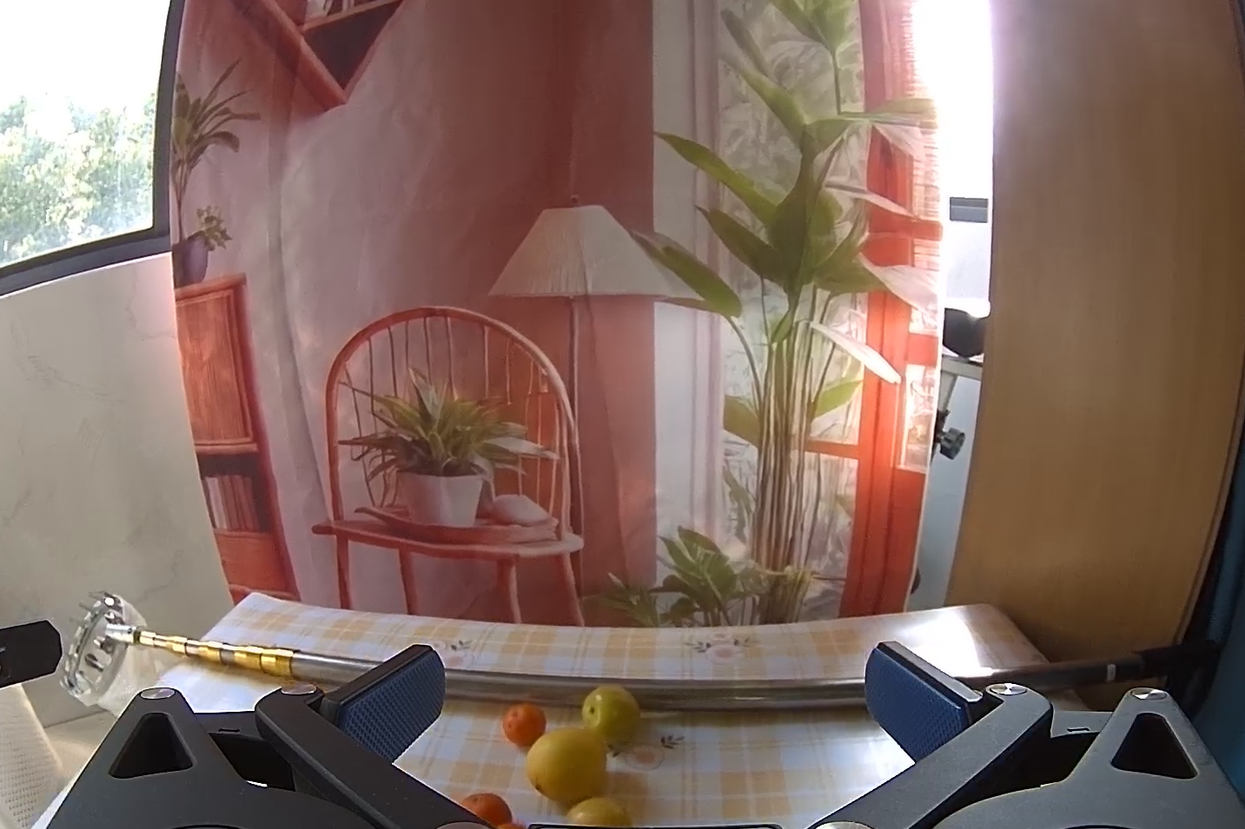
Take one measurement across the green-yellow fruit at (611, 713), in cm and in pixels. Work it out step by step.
Real size ≈ 5.2 cm
Opposite edges: (591, 691), (635, 738)
Size in pixels = sqrt((635 - 591)^2 + (738 - 691)^2) = 64 px
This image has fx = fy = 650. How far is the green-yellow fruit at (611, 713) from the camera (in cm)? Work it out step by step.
Distance from the camera = focal length * real size / size in pixels = 650 * 5.2 / 64 = 52.8 cm
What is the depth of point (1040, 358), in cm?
60.0
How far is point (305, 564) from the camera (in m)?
1.023
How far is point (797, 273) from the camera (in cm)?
78.8
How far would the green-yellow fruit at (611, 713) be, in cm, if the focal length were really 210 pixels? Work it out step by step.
Distance from the camera = focal length * real size / size in pixels = 210 * 5.2 / 64 = 17.1 cm
